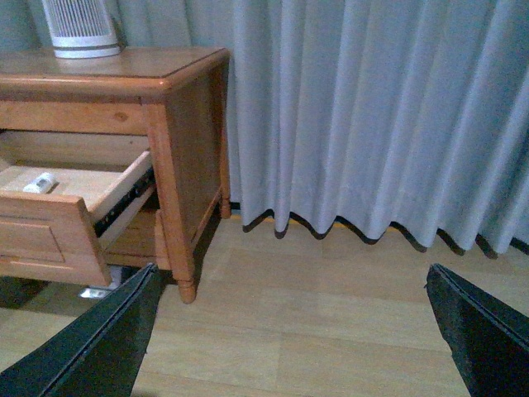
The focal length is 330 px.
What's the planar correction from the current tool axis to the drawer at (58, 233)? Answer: left by 25.6 centimetres / down by 15.9 centimetres
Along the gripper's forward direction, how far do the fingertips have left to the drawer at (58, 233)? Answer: 24.3 centimetres
